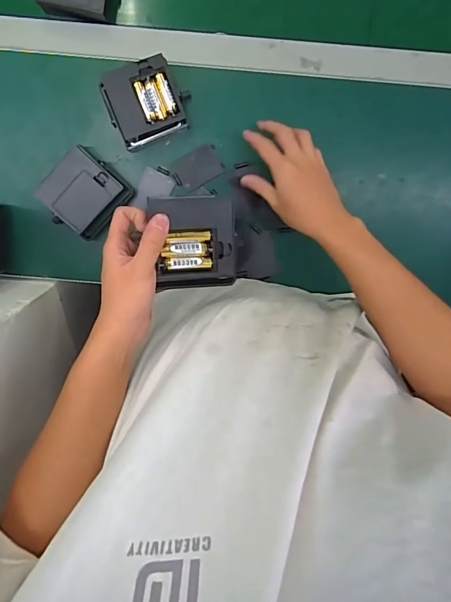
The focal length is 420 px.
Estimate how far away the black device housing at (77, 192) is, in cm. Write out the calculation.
Edges: (52, 169), (110, 219)
True span ~ 9.8 cm
Apparent span = sqrt((110 - 52)**2 + (219 - 169)**2) = 77 px
Depth = focal length * true span / apparent span = 420 * 9.8 / 77 = 53.5 cm
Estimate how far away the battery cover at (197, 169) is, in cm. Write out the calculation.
Edges: (175, 181), (219, 156)
True span ~ 6.7 cm
Apparent span = sqrt((219 - 175)**2 + (181 - 156)**2) = 51 px
Depth = focal length * true span / apparent span = 420 * 6.7 / 51 = 55.2 cm
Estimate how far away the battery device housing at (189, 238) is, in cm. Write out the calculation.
Edges: (191, 196), (191, 286)
True span ~ 9.1 cm
Apparent span = 286 - 196 = 90 px
Depth = focal length * true span / apparent span = 420 * 9.1 / 90 = 42.5 cm
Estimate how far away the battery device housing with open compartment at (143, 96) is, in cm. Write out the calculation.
Edges: (126, 63), (160, 138)
True span ~ 10.3 cm
Apparent span = sqrt((160 - 126)**2 + (138 - 63)**2) = 82 px
Depth = focal length * true span / apparent span = 420 * 10.3 / 82 = 52.8 cm
